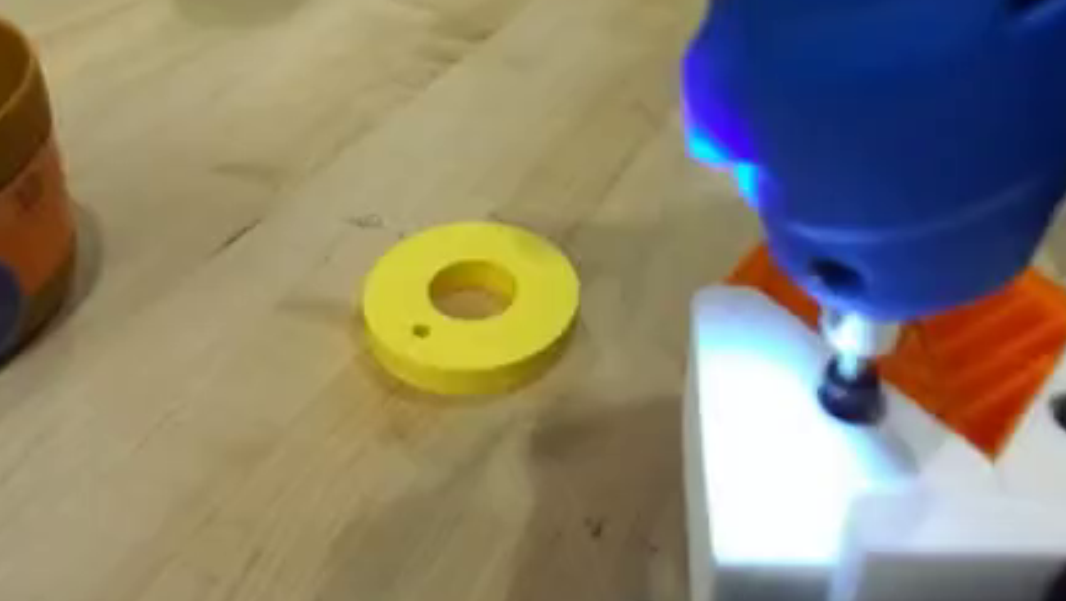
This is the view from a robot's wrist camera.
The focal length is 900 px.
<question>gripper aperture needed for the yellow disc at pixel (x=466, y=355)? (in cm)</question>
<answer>About 8.5 centimetres across.</answer>
